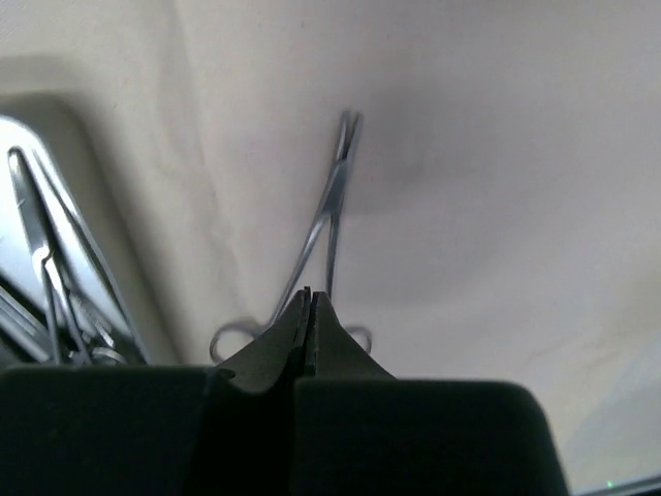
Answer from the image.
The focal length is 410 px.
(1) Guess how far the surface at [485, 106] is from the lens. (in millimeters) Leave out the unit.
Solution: 165
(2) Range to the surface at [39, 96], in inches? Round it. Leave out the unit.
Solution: 5
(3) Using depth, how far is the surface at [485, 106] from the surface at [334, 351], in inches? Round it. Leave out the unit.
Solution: 5
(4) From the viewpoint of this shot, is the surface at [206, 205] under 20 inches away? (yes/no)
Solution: yes
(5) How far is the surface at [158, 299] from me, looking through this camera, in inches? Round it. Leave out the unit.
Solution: 7
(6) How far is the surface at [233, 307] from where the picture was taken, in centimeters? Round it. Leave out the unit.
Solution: 20
